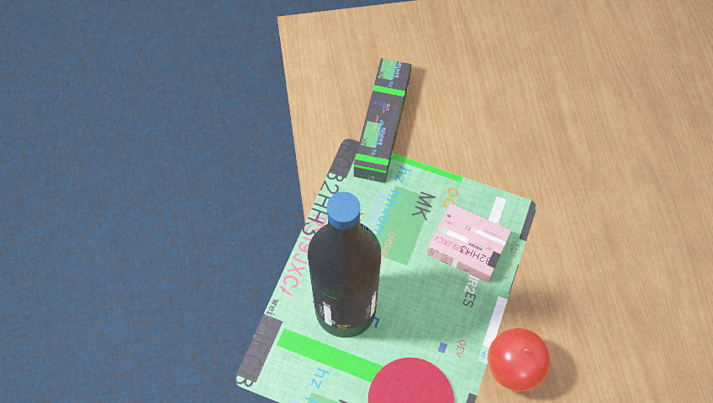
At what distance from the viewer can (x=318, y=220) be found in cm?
101.9

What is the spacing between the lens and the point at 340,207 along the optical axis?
27.39 inches

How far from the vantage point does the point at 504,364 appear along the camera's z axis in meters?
0.881

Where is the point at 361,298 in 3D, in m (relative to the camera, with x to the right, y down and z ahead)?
(0.006, 0.103, 0.828)

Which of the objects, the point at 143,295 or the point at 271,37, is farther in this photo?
the point at 271,37

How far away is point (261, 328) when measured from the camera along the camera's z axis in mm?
957

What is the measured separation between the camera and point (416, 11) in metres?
1.165

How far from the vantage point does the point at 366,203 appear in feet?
3.378

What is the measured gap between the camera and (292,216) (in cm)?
172.6

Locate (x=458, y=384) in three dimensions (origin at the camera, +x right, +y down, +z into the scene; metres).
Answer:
(0.122, 0.219, 0.929)

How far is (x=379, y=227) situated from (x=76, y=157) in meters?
1.030

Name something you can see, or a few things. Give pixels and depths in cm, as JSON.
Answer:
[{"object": "box", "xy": [382, 121], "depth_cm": 104.0}]

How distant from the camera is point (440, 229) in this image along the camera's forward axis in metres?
0.986

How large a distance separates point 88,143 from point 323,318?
1.094 m

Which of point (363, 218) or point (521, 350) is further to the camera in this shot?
point (363, 218)

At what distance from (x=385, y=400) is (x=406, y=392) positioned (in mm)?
27

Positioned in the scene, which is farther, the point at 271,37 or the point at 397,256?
the point at 271,37

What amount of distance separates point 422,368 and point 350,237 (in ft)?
0.919
